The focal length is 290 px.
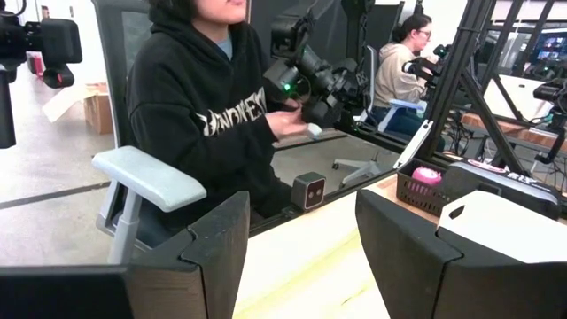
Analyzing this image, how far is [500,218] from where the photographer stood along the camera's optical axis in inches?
15.25

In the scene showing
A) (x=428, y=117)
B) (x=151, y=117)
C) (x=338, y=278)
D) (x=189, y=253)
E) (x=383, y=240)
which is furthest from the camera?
(x=428, y=117)

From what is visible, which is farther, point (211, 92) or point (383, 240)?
point (211, 92)

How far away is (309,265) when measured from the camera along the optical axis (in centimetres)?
36.4

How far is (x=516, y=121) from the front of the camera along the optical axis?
1.487 meters

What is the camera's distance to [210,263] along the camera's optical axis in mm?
63

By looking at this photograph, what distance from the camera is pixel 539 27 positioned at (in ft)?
7.500

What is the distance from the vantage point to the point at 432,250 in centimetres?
6.3

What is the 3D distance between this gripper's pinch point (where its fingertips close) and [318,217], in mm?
361

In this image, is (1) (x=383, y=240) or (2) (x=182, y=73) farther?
(2) (x=182, y=73)

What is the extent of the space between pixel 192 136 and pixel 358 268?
14.13 inches

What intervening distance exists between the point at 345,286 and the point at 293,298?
0.066 metres

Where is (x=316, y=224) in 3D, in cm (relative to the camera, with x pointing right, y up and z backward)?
(5.2, -9.8, -44.3)

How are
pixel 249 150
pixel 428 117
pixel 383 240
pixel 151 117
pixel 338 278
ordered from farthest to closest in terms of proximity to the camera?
pixel 428 117, pixel 249 150, pixel 151 117, pixel 338 278, pixel 383 240

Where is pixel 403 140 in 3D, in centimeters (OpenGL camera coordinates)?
(35.3, 5.8, -84.4)

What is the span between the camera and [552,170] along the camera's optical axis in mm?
1356

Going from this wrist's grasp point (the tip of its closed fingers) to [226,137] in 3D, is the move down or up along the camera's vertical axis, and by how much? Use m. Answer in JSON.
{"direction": "up", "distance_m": 0.063}

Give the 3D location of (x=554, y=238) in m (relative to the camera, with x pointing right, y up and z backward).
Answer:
(0.337, -0.097, -0.356)

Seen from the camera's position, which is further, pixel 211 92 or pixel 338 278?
pixel 211 92

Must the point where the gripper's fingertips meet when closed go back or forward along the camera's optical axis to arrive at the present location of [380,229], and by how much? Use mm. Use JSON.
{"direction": "back", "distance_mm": 24}

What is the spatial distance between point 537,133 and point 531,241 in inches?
52.23

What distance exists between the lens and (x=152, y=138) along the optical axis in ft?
1.694

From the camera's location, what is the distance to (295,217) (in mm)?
447

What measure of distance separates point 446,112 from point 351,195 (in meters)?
0.358

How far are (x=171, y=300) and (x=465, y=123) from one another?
1.923 metres

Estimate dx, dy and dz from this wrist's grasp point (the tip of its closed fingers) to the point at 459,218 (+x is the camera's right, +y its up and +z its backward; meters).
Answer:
(0.223, -0.058, -0.270)
